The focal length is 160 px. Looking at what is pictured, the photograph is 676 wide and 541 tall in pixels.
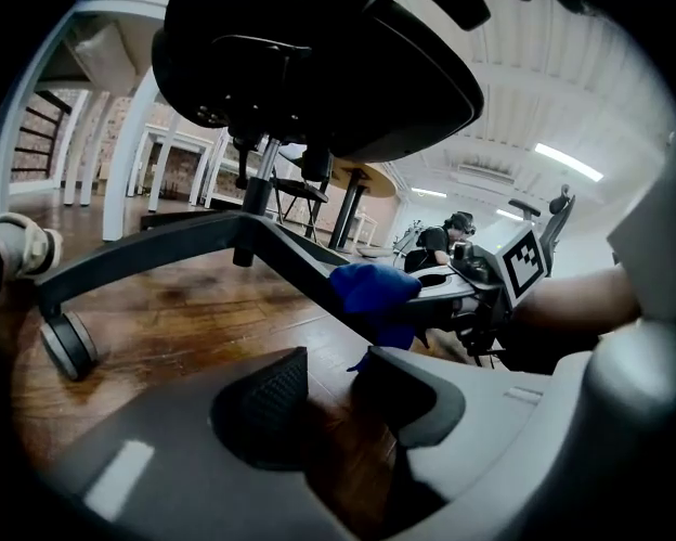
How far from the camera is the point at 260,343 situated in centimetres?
22.2

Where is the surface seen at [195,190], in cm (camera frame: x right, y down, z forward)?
(-164.1, -92.0, 139.9)

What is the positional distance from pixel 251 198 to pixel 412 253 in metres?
1.541

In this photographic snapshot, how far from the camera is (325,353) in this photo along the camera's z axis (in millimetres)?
251

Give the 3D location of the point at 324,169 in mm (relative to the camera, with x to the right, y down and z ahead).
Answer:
(-28, -210, 306)

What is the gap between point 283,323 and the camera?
286 millimetres

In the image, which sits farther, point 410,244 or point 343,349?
point 410,244

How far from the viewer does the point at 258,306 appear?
30.6 cm

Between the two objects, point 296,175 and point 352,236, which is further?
point 352,236

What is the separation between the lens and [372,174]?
124.3cm

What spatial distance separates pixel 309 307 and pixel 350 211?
1.571m

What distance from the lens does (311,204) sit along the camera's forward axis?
10.987 ft

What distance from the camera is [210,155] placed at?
151.6 centimetres

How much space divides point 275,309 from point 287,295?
7.6cm

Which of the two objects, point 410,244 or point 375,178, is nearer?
point 375,178

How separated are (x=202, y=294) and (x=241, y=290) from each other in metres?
0.086

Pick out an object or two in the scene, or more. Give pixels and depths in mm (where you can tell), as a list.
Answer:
- cloth (373, 294): 168 mm
- leg (165, 241)
- caster (67, 343)

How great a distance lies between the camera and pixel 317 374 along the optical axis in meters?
0.207
